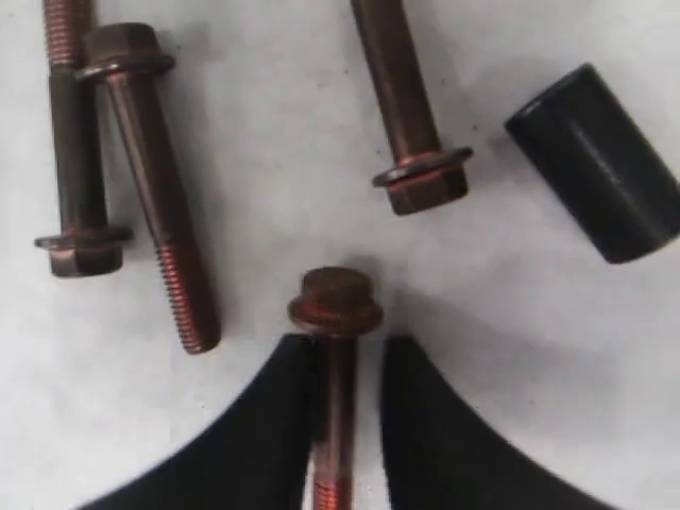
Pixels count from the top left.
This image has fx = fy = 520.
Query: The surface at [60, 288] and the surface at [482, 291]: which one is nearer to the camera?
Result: The surface at [482, 291]
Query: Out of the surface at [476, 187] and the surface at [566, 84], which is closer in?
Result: The surface at [566, 84]
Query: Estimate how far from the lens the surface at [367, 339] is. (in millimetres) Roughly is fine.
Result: 120 mm
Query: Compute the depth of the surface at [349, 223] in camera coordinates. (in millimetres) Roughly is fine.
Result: 116 mm
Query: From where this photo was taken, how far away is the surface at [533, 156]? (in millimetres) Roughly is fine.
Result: 97 mm
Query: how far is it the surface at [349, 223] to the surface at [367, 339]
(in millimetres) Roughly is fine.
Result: 27 mm
